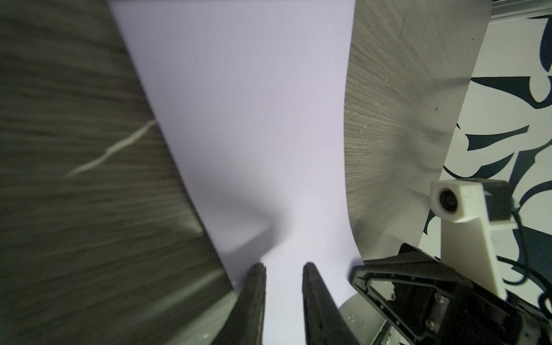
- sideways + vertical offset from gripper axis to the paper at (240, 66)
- left by 1.2 cm, up by 8.6 cm
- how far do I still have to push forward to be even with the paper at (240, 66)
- 0.7 cm
